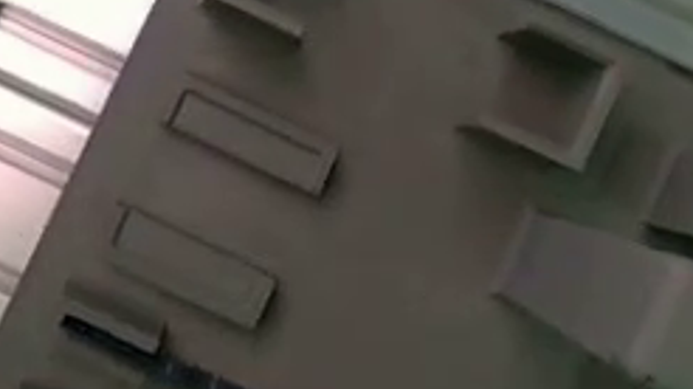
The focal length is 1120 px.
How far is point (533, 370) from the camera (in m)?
0.371
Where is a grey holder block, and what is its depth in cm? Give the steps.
Position in the image: (660, 317)
Edges: (614, 365), (669, 254)
Span in pixels = sqrt((669 - 614)^2 + (365 - 254)^2) = 124 px
True span ≈ 2.7 cm
Depth = focal length * true span / span in pixels = 1120 * 2.7 / 124 = 24.4 cm
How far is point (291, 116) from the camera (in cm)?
37.0
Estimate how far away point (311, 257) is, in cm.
36.8
